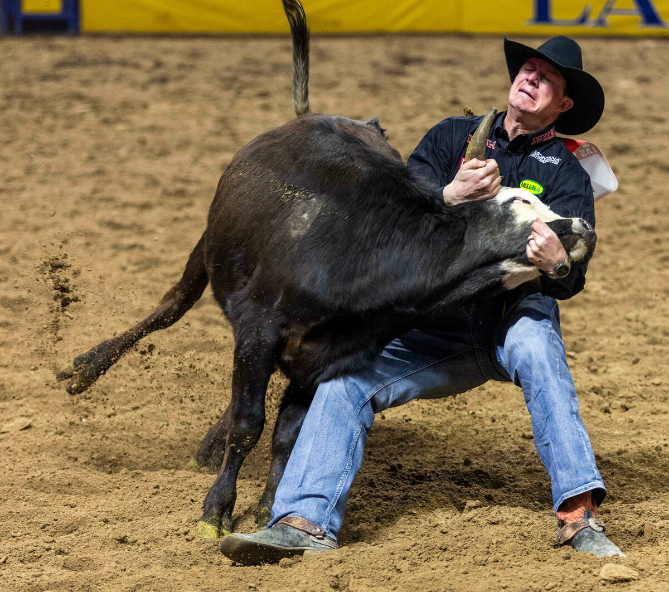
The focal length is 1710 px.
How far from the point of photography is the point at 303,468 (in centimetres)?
619

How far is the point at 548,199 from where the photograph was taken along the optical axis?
7.00 meters

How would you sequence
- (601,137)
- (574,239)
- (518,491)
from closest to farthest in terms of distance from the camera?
(574,239), (518,491), (601,137)

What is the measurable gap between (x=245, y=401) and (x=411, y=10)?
14.6 metres

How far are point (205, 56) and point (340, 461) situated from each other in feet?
43.5

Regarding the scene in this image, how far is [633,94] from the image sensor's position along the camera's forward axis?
17828 millimetres

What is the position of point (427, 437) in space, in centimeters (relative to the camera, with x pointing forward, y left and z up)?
(877, -48, -73)

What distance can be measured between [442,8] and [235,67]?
3.30 meters

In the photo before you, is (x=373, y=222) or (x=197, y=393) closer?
(x=373, y=222)

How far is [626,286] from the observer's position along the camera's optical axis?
39.7 ft

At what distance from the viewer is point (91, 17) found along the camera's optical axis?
1950 centimetres

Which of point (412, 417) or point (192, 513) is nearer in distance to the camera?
point (192, 513)

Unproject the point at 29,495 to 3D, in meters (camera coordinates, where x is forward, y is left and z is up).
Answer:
(7.06, 1.26, -0.83)

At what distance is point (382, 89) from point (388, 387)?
11.4 meters

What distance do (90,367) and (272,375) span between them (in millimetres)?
1091

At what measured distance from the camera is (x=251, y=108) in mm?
16609

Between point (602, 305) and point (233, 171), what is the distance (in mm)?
4692

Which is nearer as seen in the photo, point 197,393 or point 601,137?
point 197,393

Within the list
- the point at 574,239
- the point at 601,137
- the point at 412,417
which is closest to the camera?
the point at 574,239

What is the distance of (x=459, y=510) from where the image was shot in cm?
709

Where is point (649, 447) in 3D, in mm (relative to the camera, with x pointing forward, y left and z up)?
(8133, -1498, -723)

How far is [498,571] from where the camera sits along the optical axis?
18.1 ft

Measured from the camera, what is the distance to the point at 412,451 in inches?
333
